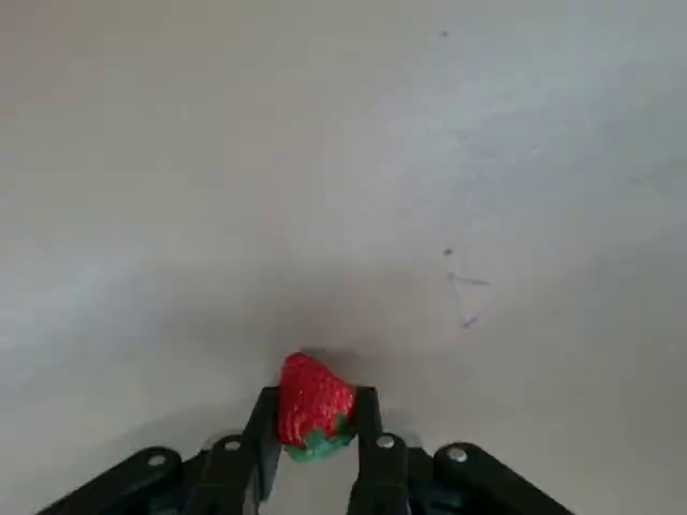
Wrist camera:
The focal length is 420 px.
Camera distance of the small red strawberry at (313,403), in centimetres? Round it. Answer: 14 centimetres
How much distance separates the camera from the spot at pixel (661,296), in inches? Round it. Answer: 6 inches
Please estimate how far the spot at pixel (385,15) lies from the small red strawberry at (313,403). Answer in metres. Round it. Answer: 0.14 metres
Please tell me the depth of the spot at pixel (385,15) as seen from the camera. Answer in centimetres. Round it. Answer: 15 centimetres
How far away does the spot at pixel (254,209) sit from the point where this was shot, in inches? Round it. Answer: 6 inches
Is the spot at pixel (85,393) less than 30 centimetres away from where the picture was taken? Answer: Yes
